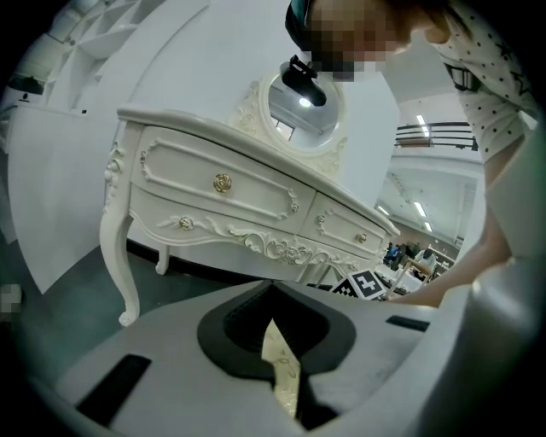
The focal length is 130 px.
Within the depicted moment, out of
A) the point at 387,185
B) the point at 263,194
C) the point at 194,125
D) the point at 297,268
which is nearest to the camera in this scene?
the point at 194,125

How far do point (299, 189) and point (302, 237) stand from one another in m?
0.13

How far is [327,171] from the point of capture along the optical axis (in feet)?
2.27

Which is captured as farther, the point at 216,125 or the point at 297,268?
the point at 297,268

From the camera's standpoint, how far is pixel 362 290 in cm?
18.7

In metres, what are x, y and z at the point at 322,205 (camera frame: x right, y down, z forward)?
(0.123, -0.035, 0.304)

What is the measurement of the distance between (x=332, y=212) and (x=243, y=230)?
0.737ft

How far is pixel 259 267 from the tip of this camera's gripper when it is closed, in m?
0.78

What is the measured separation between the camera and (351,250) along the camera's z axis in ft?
1.20

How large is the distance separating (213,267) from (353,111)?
1.38m

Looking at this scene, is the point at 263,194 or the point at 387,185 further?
the point at 387,185

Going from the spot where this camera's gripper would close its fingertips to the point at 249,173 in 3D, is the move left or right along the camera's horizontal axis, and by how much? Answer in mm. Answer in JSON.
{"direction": "left", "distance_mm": 50}

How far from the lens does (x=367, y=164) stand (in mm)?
780

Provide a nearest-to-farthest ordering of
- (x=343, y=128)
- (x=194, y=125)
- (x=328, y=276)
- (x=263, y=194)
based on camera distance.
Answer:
(x=194, y=125), (x=263, y=194), (x=343, y=128), (x=328, y=276)

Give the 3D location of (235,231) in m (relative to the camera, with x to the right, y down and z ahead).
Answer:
(-0.075, 0.026, 0.262)

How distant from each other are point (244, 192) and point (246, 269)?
0.70 meters

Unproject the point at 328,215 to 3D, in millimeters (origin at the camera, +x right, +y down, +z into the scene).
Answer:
(146, -10, 316)

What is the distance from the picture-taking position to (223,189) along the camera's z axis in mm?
206

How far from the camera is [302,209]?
0.29 meters

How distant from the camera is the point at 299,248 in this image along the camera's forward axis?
1.059ft

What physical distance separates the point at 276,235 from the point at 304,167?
16.2 cm

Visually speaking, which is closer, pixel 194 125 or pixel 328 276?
pixel 194 125

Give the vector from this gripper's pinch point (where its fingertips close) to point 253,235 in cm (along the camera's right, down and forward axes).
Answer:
(-4.8, -1.9, 17.0)

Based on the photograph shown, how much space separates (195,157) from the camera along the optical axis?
0.603ft

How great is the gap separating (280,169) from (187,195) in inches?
7.07

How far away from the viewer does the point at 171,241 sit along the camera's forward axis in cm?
22.2

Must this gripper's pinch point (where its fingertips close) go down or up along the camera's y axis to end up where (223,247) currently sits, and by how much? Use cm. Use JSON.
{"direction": "down", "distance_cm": 11.2}
